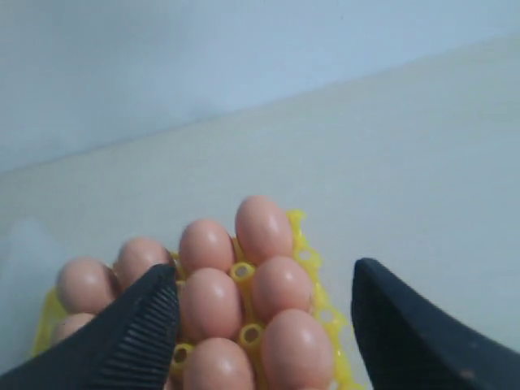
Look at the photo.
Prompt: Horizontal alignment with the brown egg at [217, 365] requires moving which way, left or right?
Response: For alignment with the brown egg at [217, 365], the direction of travel is left.

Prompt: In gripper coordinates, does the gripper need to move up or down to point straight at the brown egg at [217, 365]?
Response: In the end effector's frame, pointing straight at the brown egg at [217, 365] requires the gripper to move down.

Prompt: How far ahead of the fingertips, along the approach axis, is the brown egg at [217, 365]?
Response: Measured along the approach axis, the fingertips are short of the brown egg at [217, 365] by 0.07m.

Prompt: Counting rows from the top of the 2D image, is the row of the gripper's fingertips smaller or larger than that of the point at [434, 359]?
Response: The row number is smaller for the gripper's fingertips.

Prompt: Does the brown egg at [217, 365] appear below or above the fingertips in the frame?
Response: In the frame, the brown egg at [217, 365] is below the fingertips.

